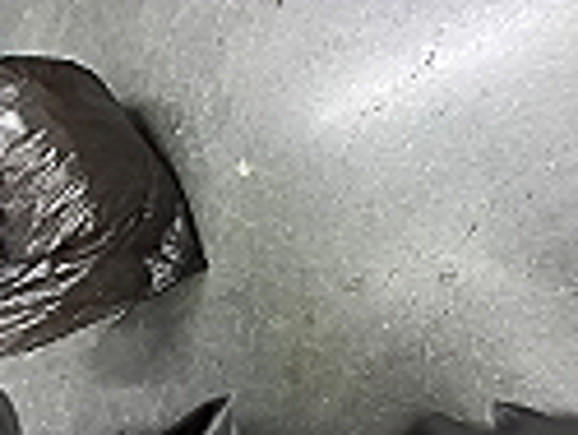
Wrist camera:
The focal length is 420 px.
How far back from the lens is point (34, 284)?
A) 406 mm
B) 848 mm
C) 587 mm
A

Between point (547, 307) and the grey floor at (381, 233), what's closest to the camera?
A) the grey floor at (381, 233)
B) point (547, 307)
B

Does point (386, 326) lie farther from the camera than point (534, 71)?
A) No
B) Yes
B

Give the depth of point (381, 187) relative to the camera.
A) 367 mm
B) 1548 mm
C) 593 mm
D) 958 mm
A

